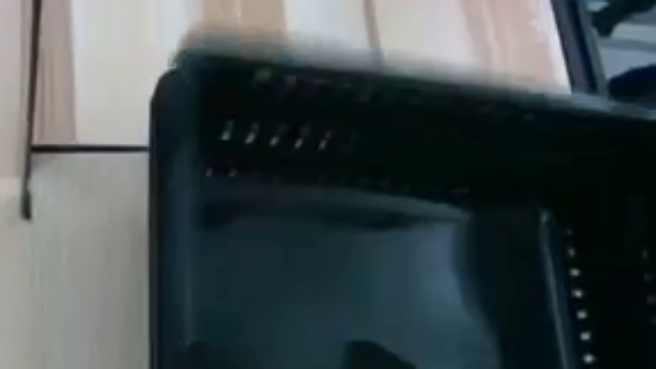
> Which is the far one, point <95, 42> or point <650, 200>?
point <95, 42>
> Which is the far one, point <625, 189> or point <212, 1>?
point <212, 1>
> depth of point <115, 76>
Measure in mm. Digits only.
285
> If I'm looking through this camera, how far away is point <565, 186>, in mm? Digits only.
255
